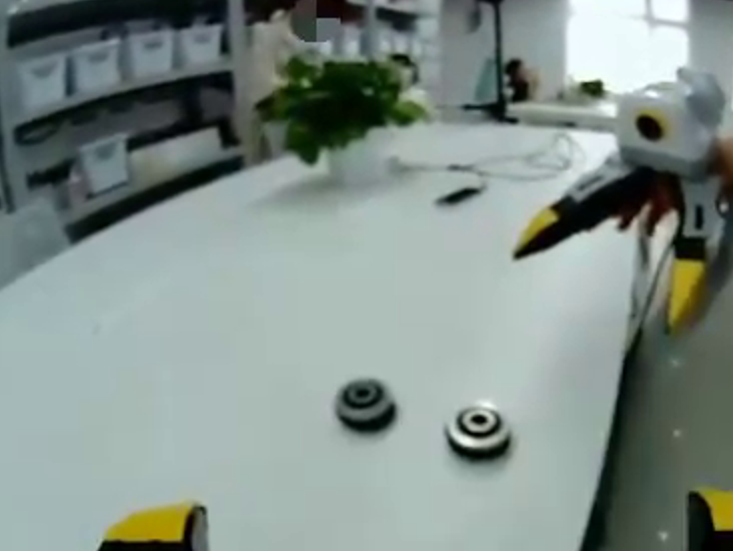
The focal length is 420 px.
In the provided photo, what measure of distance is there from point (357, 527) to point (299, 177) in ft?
3.274

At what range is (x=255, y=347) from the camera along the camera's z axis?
404 mm

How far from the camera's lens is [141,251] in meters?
0.757

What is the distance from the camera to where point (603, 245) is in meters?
0.519

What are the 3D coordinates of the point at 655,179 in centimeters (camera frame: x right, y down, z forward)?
(22.3, -8.2, 27.4)

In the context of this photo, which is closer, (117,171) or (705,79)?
(705,79)

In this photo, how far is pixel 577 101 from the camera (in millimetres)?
3432

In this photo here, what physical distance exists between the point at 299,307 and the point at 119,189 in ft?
6.937

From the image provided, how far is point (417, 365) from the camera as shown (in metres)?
0.349

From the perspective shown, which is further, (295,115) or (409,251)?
(295,115)

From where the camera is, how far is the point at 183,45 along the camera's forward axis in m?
1.963

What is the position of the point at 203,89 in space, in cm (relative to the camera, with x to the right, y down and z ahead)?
(-119.3, -130.8, 266.5)

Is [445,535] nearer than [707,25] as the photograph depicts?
Yes

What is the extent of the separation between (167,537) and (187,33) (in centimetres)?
254.0

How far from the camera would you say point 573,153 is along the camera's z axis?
3.697 ft

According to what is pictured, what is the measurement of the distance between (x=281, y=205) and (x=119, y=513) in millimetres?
705

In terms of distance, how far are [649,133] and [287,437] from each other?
34.3cm

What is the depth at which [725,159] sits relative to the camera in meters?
0.242

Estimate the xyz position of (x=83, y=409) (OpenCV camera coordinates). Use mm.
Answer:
(-291, 123, 344)

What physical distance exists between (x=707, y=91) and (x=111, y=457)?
528mm

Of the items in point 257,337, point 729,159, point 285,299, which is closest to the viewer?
point 729,159

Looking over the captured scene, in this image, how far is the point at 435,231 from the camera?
0.622 m

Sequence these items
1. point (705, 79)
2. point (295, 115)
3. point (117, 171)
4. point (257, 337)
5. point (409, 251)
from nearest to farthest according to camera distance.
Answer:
1. point (705, 79)
2. point (257, 337)
3. point (409, 251)
4. point (295, 115)
5. point (117, 171)
